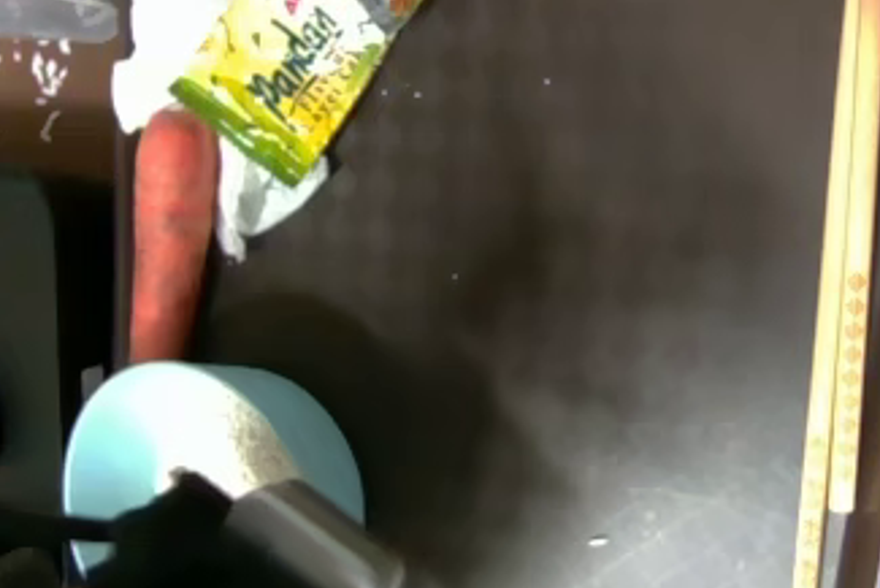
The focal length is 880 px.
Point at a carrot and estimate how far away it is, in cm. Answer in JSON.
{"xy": [180, 142], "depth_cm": 32.1}
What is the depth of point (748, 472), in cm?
27.5
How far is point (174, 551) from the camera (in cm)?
20.4
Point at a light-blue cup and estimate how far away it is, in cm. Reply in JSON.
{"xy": [106, 470], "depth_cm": 31.4}
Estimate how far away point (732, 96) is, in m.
0.26
